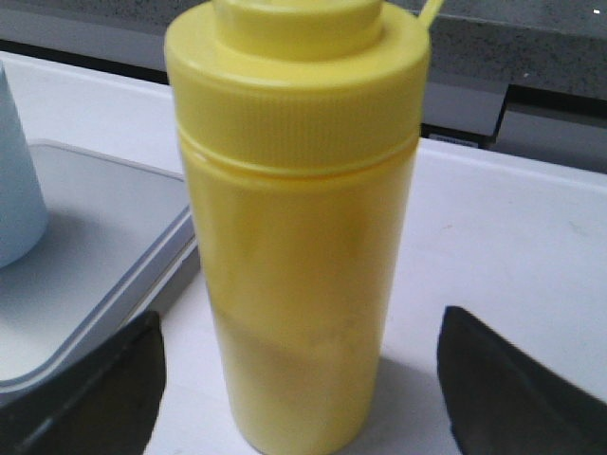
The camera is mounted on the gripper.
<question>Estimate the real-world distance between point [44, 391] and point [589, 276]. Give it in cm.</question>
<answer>around 28.2 centimeters</answer>
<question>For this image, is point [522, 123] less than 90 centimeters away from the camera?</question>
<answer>yes</answer>
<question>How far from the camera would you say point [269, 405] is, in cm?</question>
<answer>around 16.4 centimeters</answer>
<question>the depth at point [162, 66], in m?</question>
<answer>around 0.443 meters</answer>
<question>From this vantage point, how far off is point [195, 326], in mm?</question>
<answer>around 242 millimeters</answer>
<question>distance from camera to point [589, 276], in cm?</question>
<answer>around 26.9 centimeters</answer>
